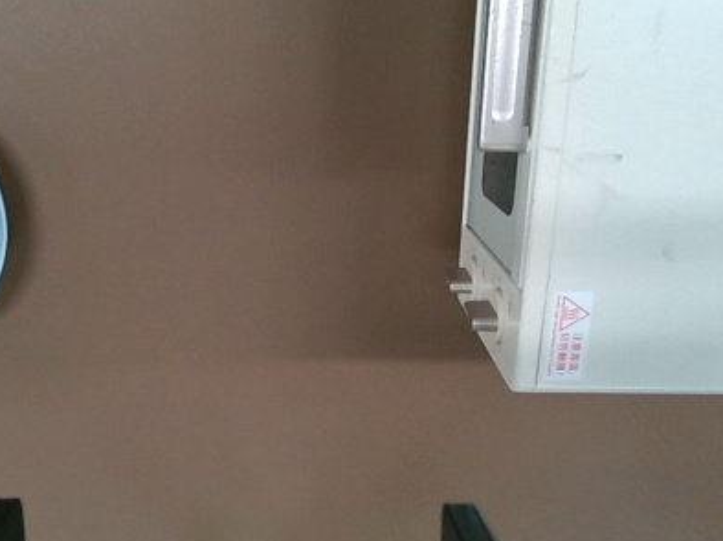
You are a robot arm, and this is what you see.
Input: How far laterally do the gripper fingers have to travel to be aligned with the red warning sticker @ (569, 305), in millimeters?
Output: From here, 167 mm to the right.
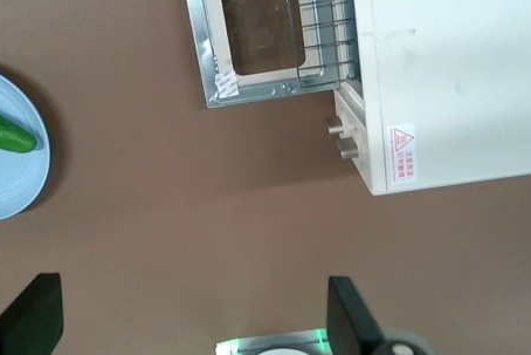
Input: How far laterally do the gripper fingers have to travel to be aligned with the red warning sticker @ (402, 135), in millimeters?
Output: From here, 154 mm to the right.
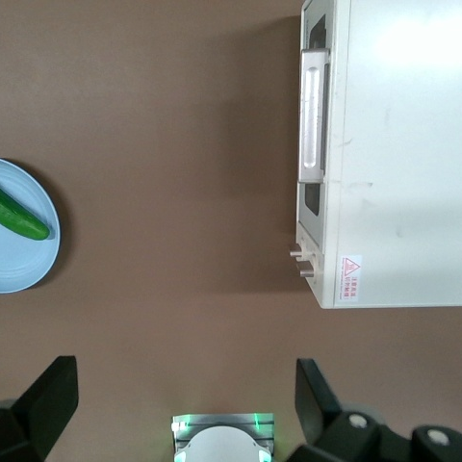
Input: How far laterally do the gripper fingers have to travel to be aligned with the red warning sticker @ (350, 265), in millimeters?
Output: From here, 154 mm to the right.
